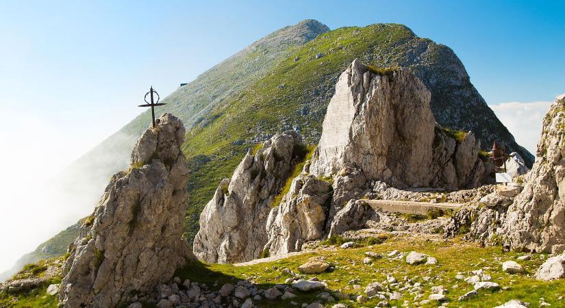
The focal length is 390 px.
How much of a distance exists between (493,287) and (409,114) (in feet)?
114

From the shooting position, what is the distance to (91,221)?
80.4ft

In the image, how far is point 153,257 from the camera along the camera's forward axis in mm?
22719

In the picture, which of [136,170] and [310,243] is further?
[310,243]

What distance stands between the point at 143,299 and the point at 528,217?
21857 mm

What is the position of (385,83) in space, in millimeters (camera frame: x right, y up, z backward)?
(12539, 8594, -47688)

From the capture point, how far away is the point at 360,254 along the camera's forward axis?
28438mm

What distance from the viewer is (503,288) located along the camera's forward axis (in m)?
16.4

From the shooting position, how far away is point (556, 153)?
21281 mm

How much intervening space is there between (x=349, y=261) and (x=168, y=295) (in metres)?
12.0

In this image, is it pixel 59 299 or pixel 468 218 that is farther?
pixel 468 218

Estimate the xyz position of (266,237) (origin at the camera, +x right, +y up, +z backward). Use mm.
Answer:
(-2215, -11213, -53000)

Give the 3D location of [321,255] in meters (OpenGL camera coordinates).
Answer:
(2.97, -7.75, -29.97)

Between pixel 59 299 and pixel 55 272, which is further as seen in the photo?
pixel 55 272

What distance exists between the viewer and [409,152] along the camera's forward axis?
48.8 m

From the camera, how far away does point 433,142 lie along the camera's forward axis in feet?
175

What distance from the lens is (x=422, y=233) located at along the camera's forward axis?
31.9 meters

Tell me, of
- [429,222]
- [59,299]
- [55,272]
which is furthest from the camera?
[429,222]

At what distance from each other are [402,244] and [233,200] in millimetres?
31322

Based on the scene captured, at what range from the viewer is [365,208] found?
3812 cm

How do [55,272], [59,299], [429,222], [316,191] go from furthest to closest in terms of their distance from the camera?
[316,191] → [429,222] → [55,272] → [59,299]

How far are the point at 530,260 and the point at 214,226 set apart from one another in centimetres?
4410

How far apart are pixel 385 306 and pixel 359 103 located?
107 ft
